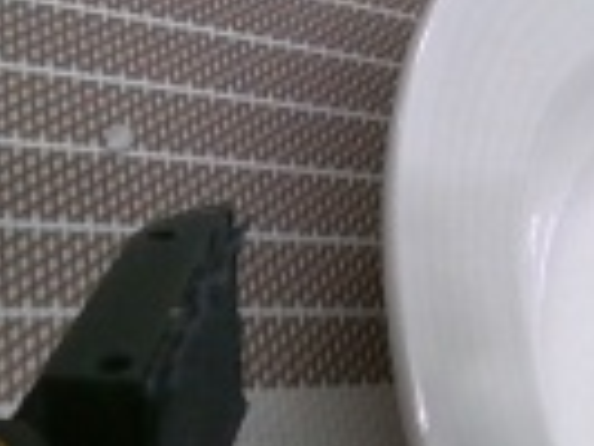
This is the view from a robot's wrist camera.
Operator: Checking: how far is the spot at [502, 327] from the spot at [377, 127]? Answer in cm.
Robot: ~6 cm
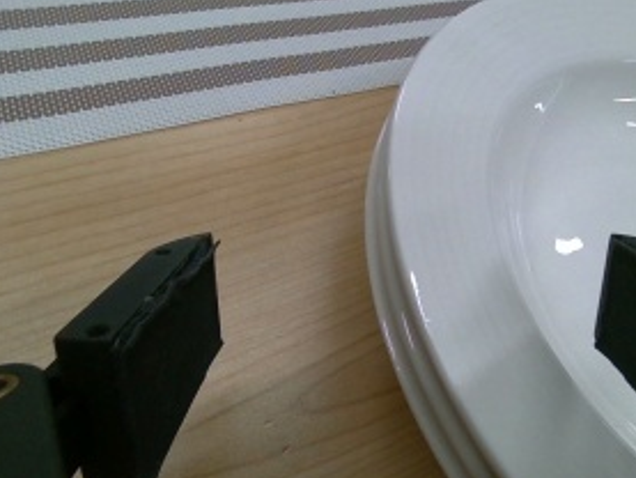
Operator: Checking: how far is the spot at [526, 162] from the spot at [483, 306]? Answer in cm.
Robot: ~7 cm
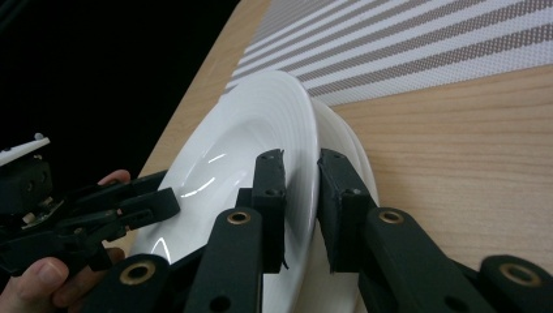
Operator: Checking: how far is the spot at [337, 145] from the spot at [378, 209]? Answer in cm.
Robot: ~6 cm
